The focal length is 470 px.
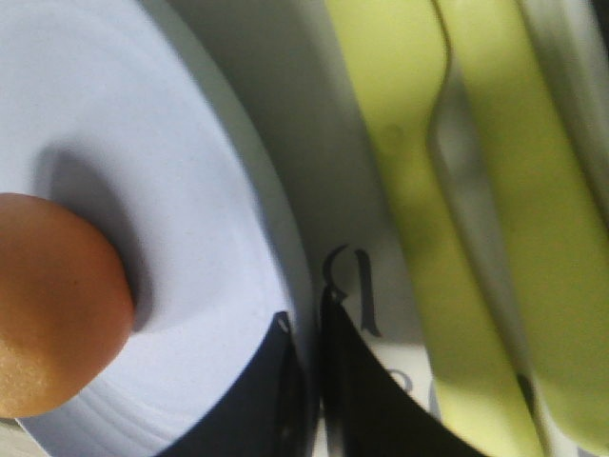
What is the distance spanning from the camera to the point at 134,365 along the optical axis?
18.8 centimetres

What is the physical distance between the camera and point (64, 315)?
139 mm

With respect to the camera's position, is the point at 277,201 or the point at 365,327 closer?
the point at 277,201

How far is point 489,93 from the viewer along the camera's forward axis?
89mm

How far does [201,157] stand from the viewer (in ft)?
0.423

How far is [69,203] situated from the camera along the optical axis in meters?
0.171

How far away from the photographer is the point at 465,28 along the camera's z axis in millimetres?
87

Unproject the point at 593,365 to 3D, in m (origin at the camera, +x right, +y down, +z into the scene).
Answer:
(0.057, 0.029, 0.093)

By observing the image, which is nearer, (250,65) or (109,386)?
(250,65)

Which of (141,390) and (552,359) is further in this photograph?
(141,390)

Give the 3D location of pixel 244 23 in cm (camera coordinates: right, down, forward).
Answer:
(-1.5, -5.1, 12.3)

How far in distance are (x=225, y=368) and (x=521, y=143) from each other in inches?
4.52

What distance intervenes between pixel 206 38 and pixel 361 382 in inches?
3.92

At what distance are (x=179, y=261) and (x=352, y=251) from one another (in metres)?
0.060

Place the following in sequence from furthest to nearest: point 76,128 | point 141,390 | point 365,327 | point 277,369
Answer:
1. point 141,390
2. point 76,128
3. point 365,327
4. point 277,369

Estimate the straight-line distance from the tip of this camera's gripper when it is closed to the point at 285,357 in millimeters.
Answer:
29

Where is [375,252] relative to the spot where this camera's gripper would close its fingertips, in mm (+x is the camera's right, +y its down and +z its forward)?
(16, -23, 4)

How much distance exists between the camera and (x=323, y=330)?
0.103 m

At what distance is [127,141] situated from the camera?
14.2 centimetres

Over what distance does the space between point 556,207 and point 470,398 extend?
0.172 ft

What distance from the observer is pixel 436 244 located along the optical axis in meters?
0.106

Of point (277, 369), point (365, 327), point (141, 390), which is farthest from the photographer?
point (141, 390)

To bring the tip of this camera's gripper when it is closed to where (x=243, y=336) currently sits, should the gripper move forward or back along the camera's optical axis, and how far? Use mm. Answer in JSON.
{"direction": "forward", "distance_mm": 30}

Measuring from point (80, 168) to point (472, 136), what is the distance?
0.418 feet

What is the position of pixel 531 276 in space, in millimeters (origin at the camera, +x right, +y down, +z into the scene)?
(46, 12, 95)

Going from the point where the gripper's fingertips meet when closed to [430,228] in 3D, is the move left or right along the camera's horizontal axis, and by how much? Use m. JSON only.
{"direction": "right", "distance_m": 0.026}

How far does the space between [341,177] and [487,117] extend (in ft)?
0.130
